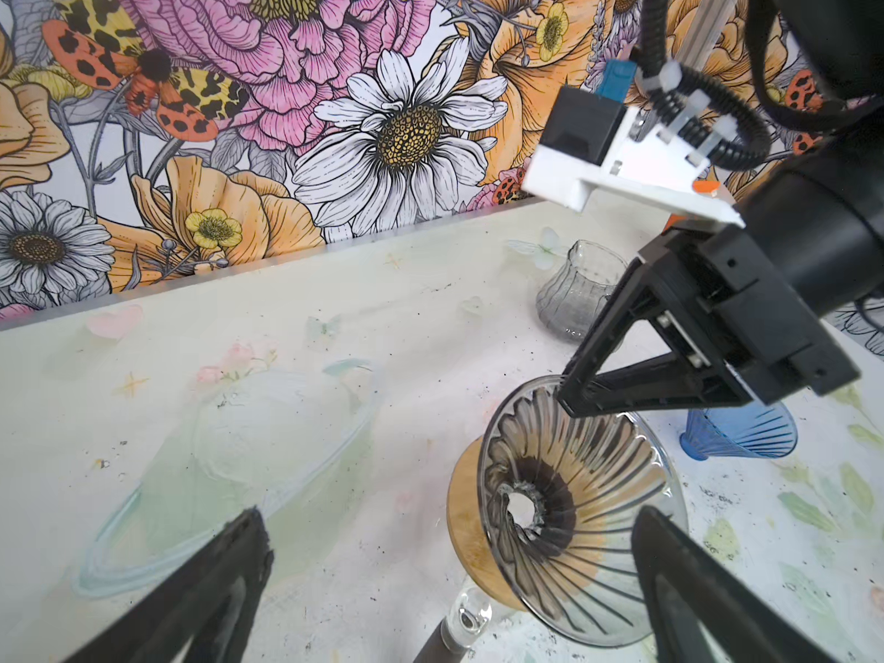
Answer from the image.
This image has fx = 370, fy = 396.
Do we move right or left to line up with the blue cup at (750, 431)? Right
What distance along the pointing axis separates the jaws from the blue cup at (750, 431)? 22.6 cm
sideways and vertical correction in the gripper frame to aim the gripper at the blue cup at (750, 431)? 30.8 cm right; 17.8 cm down
